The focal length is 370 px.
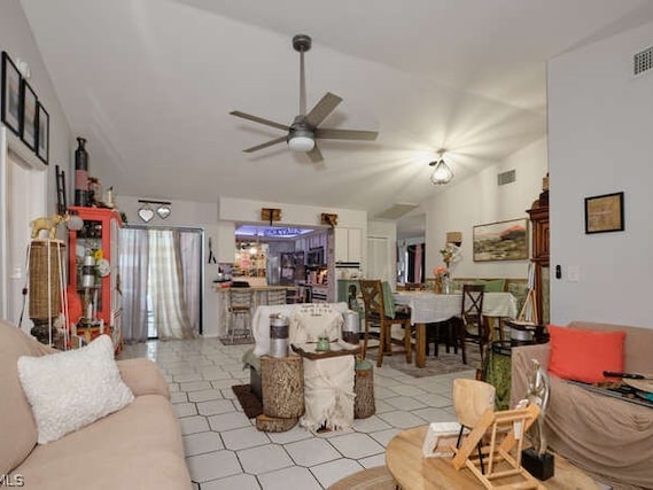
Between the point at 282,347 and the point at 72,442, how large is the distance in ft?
4.83

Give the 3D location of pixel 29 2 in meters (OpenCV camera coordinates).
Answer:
(-2.16, -1.76, 2.61)

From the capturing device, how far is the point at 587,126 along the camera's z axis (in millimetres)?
3147

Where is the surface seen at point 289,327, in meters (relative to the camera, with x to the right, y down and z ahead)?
(-0.30, 0.65, 2.93)

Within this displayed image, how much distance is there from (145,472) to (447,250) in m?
5.33

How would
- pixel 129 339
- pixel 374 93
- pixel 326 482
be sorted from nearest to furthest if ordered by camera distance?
pixel 326 482 → pixel 374 93 → pixel 129 339

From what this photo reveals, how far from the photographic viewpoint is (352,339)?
3021 mm

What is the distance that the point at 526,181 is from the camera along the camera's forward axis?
573cm

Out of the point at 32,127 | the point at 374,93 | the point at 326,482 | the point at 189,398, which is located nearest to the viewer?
the point at 326,482

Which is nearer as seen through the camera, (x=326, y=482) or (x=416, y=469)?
(x=416, y=469)

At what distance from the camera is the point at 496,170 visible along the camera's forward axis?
624cm

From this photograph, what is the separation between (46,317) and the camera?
2.38 metres

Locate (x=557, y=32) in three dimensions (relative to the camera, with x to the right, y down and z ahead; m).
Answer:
(1.83, -1.69, 3.05)

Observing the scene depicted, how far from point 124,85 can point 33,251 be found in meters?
1.97

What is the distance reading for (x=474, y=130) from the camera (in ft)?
16.6

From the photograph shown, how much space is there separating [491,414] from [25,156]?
3316mm

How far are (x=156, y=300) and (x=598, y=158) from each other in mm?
5918

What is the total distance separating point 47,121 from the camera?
3.15m

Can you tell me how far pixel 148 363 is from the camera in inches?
86.9

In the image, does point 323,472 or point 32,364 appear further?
point 323,472

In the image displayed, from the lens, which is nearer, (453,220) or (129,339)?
(129,339)

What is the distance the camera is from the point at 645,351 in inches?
98.7

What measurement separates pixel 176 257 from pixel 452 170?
4.80m
